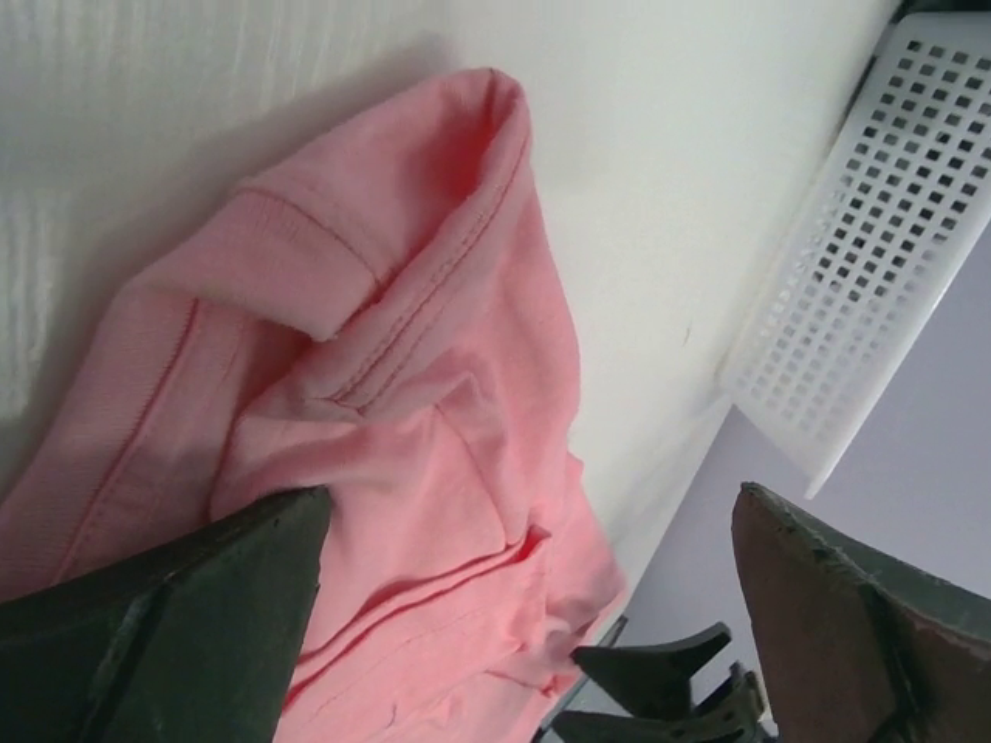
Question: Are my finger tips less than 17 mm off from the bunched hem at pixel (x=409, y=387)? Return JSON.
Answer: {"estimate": false}

